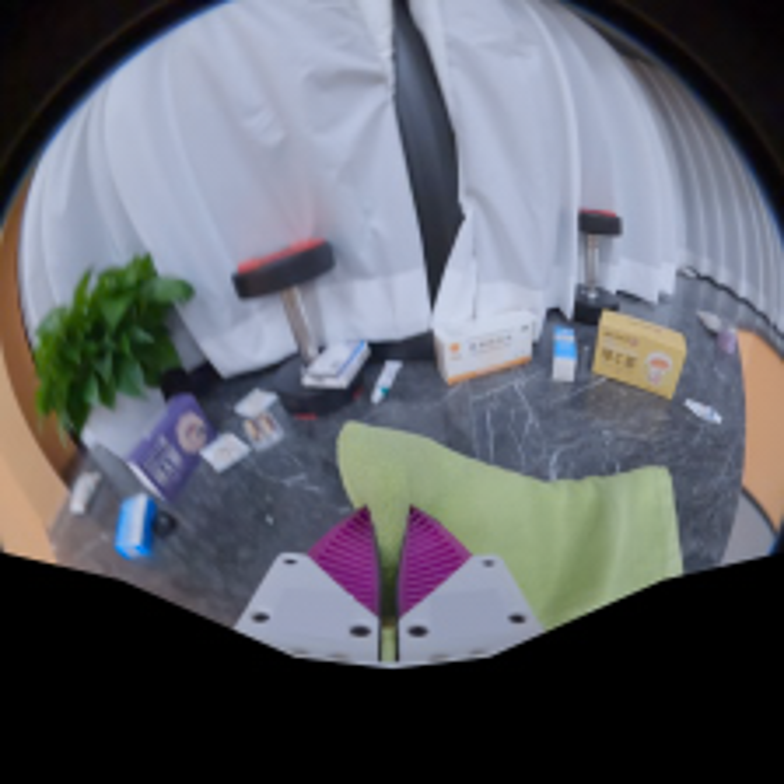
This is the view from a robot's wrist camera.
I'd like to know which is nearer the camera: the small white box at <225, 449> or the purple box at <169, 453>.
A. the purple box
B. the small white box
A
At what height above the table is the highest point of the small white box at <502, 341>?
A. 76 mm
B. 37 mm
A
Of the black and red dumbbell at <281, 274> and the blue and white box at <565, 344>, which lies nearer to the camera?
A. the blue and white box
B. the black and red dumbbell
B
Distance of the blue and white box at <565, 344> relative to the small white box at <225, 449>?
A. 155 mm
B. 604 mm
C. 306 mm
B
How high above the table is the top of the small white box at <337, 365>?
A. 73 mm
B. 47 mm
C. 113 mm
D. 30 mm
A
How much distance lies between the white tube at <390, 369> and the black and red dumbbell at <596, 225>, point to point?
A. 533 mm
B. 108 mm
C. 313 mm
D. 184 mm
A
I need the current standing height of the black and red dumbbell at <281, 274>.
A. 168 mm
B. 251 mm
B
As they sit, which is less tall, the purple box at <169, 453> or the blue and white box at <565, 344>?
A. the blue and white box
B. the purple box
A
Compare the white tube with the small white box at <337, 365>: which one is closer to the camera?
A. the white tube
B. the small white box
B
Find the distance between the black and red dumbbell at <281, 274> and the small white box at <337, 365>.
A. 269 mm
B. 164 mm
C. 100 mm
B
